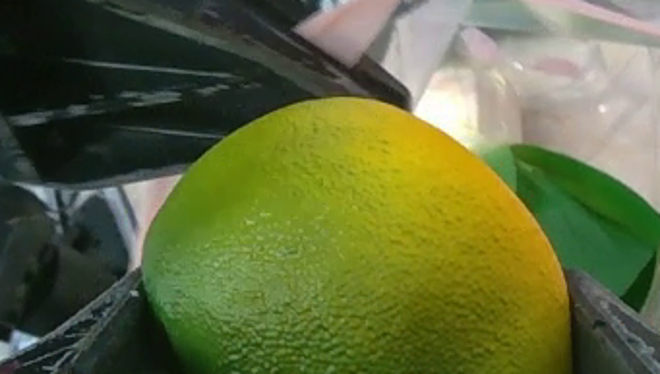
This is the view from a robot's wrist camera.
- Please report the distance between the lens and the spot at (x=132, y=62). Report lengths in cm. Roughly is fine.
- 16 cm
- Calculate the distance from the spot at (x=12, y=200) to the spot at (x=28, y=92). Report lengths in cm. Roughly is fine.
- 37 cm
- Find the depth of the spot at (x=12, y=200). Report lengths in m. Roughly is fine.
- 0.51 m
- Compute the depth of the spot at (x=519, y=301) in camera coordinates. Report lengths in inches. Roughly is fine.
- 4 in
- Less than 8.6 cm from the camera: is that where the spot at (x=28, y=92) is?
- No
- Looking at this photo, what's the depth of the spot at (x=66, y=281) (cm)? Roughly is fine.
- 55 cm
